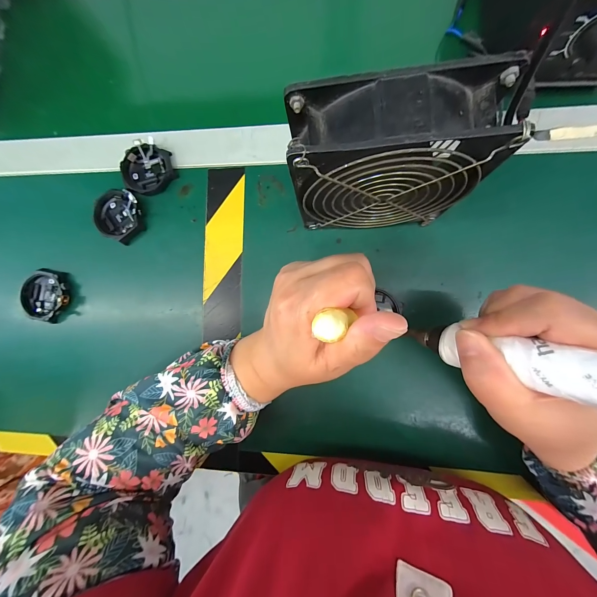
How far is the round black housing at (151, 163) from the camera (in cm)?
26.3
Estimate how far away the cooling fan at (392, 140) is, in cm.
18.3
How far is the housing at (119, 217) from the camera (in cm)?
26.6
